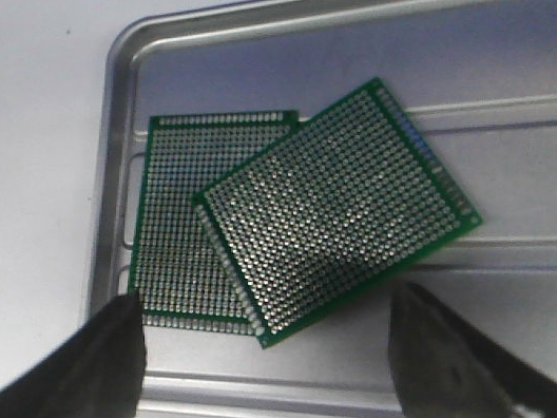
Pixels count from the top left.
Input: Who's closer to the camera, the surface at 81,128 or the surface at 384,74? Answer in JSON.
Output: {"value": "surface at 384,74"}
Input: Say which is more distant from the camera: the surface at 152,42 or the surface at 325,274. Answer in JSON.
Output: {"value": "surface at 152,42"}
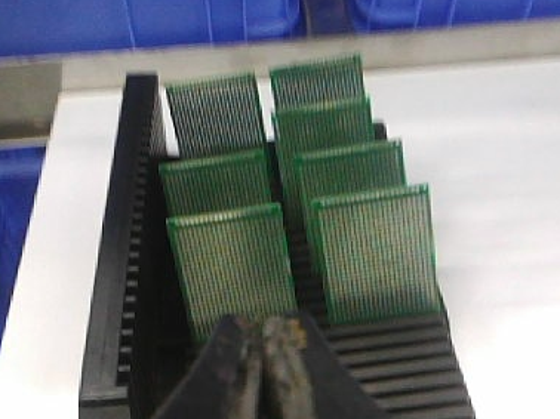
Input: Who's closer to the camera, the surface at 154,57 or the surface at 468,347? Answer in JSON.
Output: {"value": "surface at 468,347"}
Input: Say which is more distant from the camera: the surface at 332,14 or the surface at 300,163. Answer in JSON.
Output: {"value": "surface at 332,14"}
